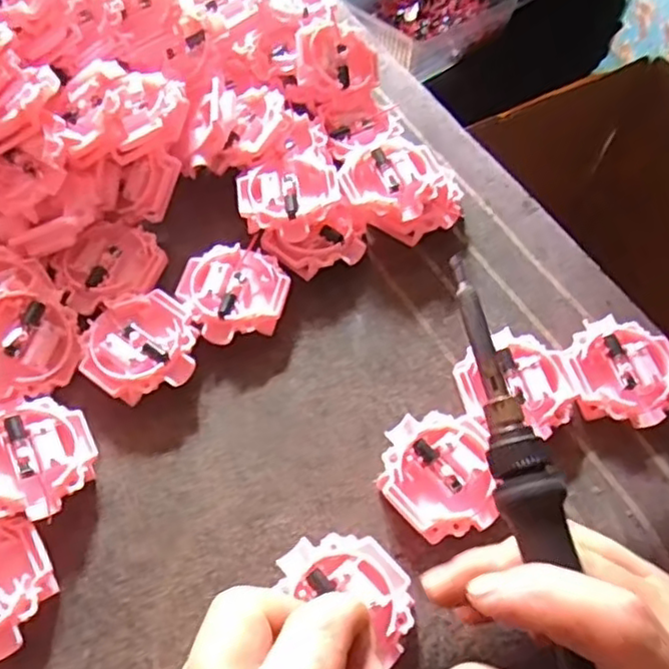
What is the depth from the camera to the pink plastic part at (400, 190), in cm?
36.3
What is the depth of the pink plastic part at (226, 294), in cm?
33.3
